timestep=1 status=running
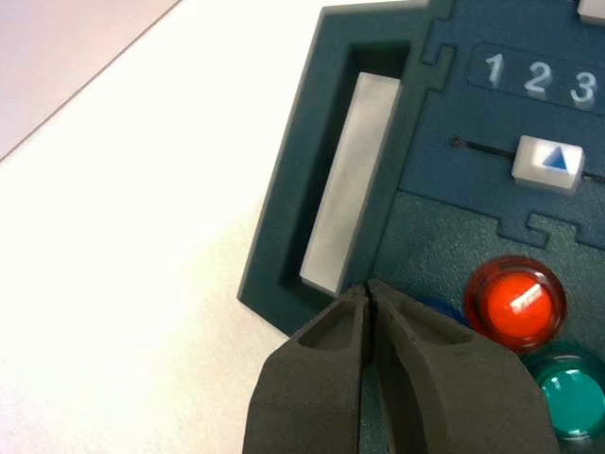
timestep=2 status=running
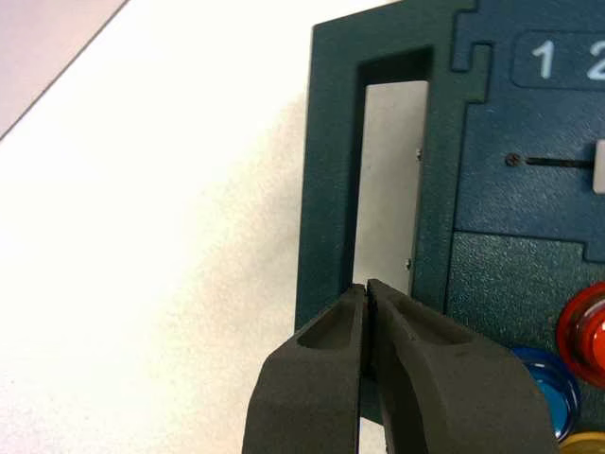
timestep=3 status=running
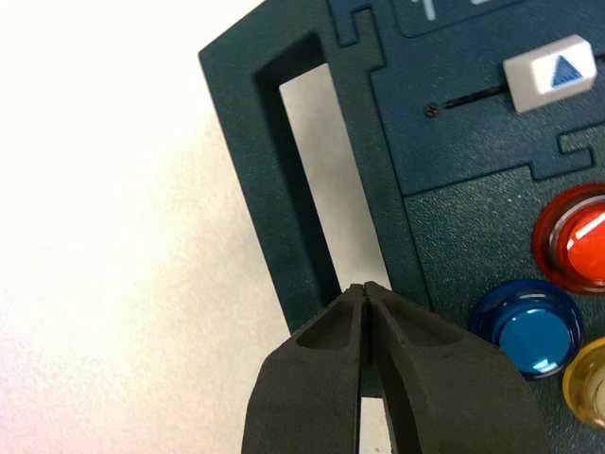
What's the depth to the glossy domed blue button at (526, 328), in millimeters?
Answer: 107 millimeters
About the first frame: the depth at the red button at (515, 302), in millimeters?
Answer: 104 millimeters
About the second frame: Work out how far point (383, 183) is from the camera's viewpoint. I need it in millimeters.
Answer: 199 millimeters
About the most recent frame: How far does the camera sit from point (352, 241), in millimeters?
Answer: 205 millimeters
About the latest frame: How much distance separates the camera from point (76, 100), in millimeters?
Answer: 215 millimeters
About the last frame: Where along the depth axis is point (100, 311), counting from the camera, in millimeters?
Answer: 246 millimeters
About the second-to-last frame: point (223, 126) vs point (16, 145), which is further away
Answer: Point (16, 145)
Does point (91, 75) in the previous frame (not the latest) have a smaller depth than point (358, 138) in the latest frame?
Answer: No
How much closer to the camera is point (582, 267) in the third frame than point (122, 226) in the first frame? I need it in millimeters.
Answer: 156 millimeters
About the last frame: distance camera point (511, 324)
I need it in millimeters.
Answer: 108 millimeters
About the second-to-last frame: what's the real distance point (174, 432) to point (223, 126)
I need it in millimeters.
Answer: 182 millimeters
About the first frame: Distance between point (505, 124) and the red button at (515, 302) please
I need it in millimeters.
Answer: 49 millimeters
